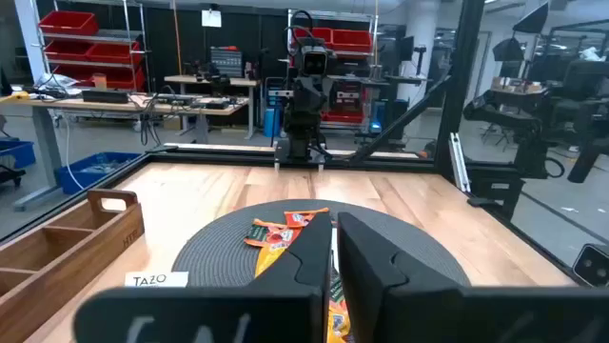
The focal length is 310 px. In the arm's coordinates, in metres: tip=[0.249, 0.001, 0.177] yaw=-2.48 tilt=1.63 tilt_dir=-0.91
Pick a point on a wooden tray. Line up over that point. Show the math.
Wooden tray: at (36, 276)
Spot straight below the gripper: below the image
Gap right in the image ~ -0.252 m
Gap up in the image ~ 0.143 m
Image right, in the arm's axes = (cos(yaw), sin(yaw)) = (cos(-2.48), sin(-2.48)) = (-0.789, -0.614)
Image up, in the arm's axes = (-sin(yaw), cos(yaw)) = (0.614, -0.789)
Move = gap right * image right + gap up * image up = -0.252 * (-0.789, -0.614) + 0.143 * (0.614, -0.789) = (0.287, 0.042) m
New position = tip + move = (0.249, 0.001) + (0.287, 0.042) = (0.536, 0.043) m
Length of the move = sqrt(0.287**2 + 0.042**2) = 0.290 m
Lined up before moving (within 0.02 m)? 0.290 >= 0.02, so no
